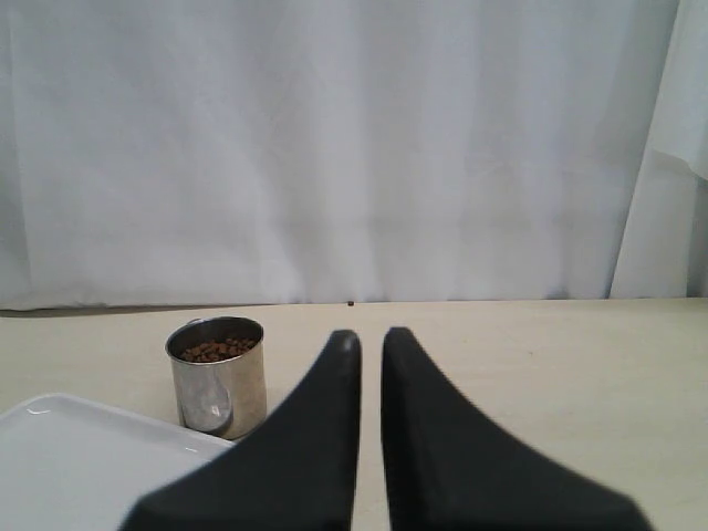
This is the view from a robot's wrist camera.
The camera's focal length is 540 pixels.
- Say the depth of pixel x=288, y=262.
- 71.8 centimeters.
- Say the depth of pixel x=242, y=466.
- 6.3 centimeters.
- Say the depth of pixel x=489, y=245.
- 71.4 centimeters.
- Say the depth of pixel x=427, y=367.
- 9.7 centimeters.
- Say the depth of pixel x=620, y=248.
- 71.8 centimeters.
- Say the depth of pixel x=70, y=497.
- 40.3 centimeters.
